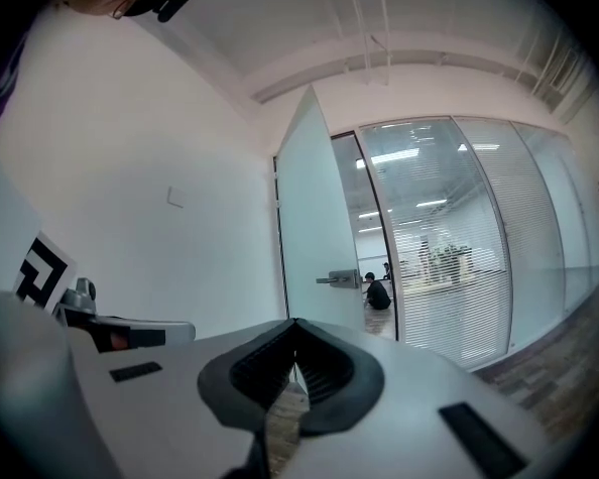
the surface at 221,294 z-depth:
0.73 m.
the surface at 332,109 observed depth:
1.34 m.
distance from camera to the surface at 332,139:
1.32 m.
the surface at 327,110 z-depth:
1.36 m.
the surface at 204,228 depth:
0.71 m.
point-to-point distance the surface at 327,110–the surface at 204,228:
1.70 m.
front-most of the surface at 422,139, the surface at 262,137:
The surface at 422,139.
